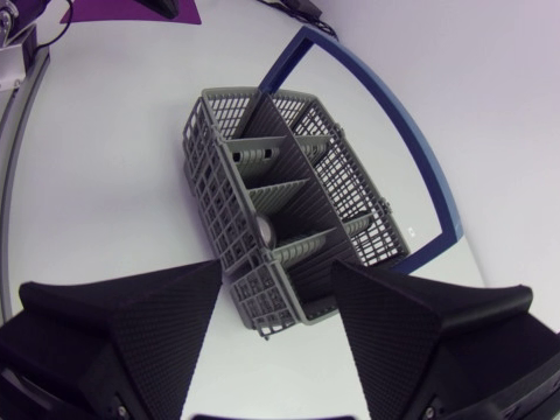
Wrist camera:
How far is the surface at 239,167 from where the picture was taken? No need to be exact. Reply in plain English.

About 25 cm from the camera.

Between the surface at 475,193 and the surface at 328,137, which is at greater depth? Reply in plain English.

I'd go with the surface at 475,193.

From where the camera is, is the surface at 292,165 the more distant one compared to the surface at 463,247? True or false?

false

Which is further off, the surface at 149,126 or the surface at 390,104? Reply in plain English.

I'd go with the surface at 149,126.

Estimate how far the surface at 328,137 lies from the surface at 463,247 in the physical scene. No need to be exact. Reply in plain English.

Around 52 cm.

